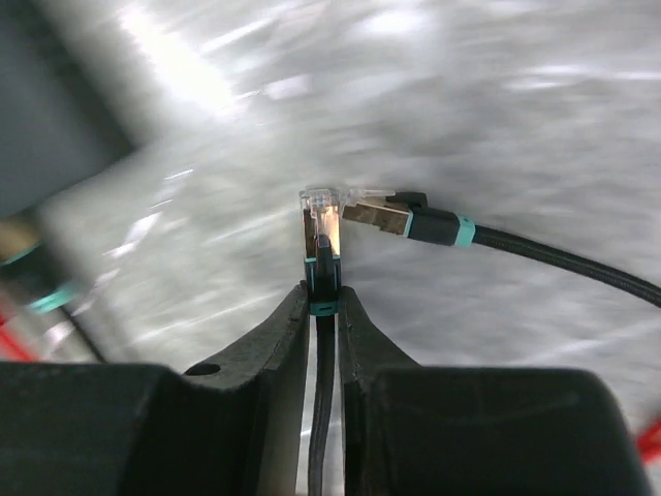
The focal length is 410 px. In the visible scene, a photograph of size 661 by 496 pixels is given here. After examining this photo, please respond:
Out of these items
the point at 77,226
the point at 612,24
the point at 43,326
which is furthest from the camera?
the point at 43,326

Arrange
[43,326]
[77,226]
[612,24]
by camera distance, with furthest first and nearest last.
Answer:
[43,326] > [77,226] > [612,24]

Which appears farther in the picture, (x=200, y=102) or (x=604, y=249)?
(x=604, y=249)

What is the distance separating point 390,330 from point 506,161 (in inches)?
3.03

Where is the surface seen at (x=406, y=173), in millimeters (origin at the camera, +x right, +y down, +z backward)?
(22, -23, -131)

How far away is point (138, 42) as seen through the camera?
11.3 centimetres

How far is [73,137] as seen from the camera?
0.331 ft

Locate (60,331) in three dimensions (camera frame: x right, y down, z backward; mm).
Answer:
(-115, 35, -166)

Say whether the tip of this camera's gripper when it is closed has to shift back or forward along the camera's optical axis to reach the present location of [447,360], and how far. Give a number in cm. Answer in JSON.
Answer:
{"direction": "forward", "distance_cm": 2.2}

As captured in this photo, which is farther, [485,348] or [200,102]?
[485,348]

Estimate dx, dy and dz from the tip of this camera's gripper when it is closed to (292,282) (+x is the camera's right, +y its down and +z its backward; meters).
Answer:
(-0.012, -0.005, -0.003)

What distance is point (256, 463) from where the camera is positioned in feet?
0.212

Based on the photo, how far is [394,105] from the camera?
120mm

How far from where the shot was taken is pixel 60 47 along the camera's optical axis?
11.1cm

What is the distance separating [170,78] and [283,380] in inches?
3.61

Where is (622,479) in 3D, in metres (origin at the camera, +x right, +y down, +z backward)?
(0.020, 0.017, -0.029)

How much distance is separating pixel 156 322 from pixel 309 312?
70mm

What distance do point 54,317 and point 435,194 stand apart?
0.157 metres

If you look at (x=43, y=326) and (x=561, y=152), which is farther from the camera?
(x=43, y=326)

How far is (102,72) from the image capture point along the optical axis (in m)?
0.117

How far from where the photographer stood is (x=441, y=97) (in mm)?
119

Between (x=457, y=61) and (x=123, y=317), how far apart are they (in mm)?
152

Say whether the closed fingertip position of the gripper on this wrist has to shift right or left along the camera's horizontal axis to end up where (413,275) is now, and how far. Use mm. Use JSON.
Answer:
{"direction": "right", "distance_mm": 33}

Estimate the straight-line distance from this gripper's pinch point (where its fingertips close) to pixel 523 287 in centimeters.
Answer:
7.5

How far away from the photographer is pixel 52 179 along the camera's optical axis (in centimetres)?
10.6

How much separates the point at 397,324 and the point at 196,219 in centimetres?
8.6

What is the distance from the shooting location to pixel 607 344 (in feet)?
0.544
